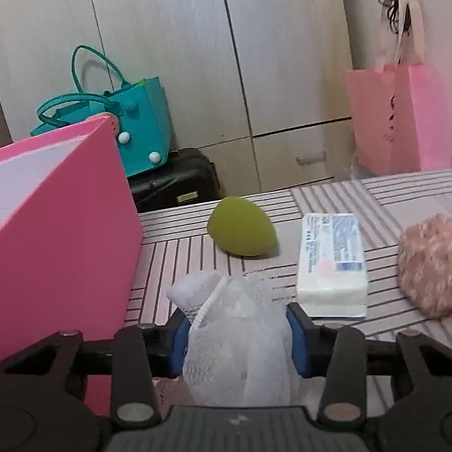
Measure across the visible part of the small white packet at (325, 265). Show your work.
Actual size: about 4.0 cm
Edge pixels: (299, 265), (365, 266)
Apparent size = sqrt((365 - 299)^2 + (266 - 265)^2) = 66 px
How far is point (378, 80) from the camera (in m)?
0.70
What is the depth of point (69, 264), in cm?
15.3
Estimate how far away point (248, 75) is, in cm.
92.3
